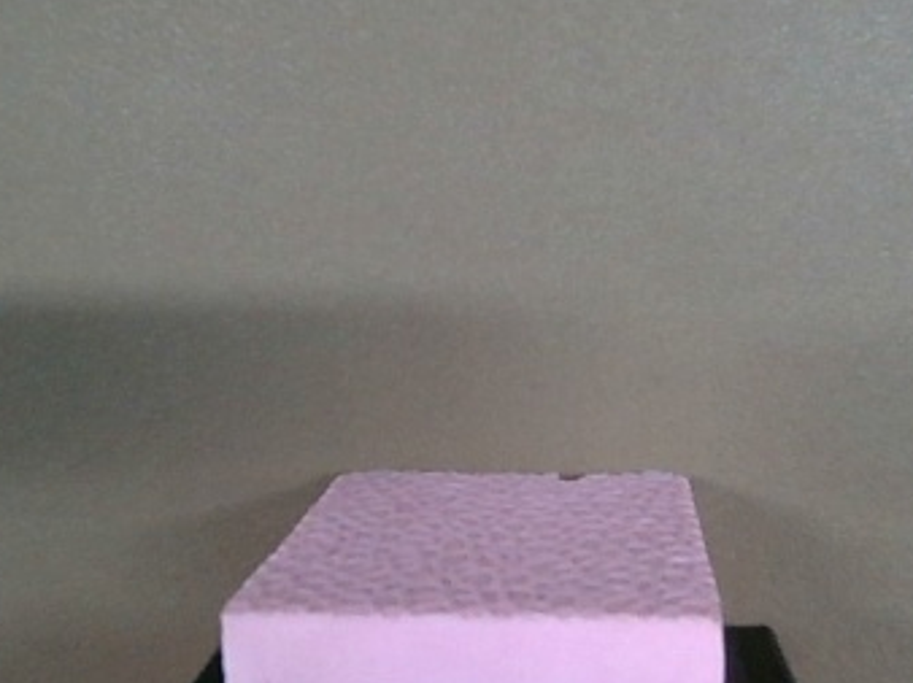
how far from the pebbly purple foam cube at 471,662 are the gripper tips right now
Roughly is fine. ~5cm
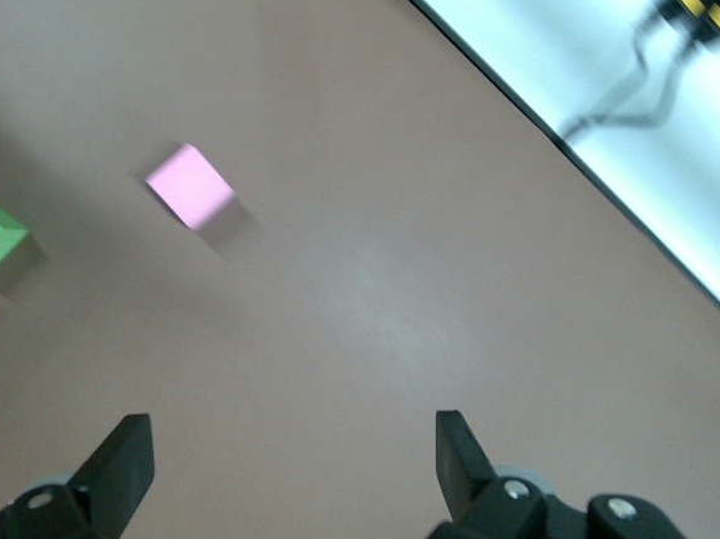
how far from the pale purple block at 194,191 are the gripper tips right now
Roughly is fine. ~37cm
